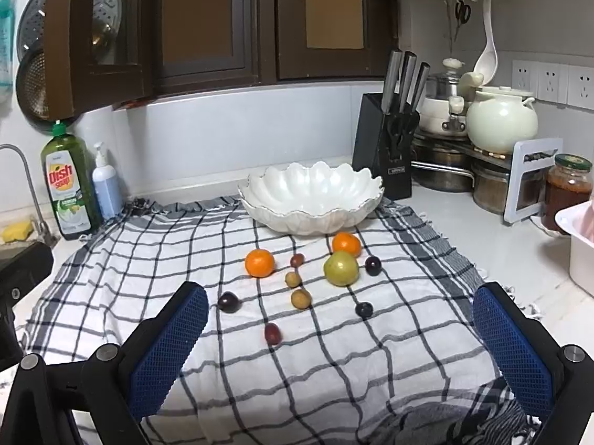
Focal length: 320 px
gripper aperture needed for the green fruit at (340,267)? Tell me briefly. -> Close to 4.7 cm.
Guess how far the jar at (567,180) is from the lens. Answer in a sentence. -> Its depth is about 49.9 cm.
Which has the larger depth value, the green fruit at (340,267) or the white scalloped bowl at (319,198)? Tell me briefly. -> The white scalloped bowl, by depth.
